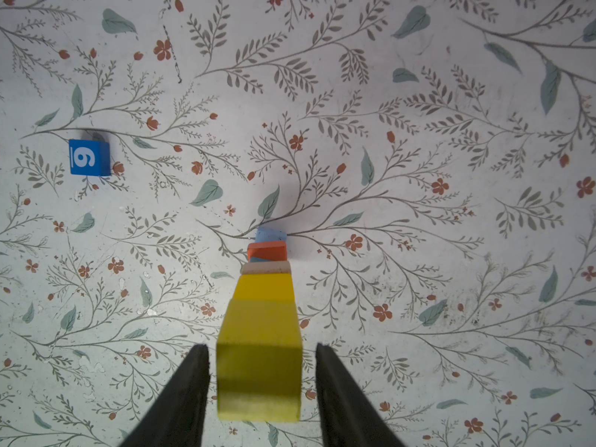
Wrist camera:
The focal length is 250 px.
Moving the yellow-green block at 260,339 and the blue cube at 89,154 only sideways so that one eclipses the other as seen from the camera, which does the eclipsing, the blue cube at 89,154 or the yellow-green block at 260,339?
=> the yellow-green block
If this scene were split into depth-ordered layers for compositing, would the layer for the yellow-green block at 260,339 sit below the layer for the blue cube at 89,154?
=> no
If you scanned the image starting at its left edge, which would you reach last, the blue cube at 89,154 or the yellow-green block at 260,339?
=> the yellow-green block
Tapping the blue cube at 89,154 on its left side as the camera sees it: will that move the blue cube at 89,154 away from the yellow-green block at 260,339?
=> no
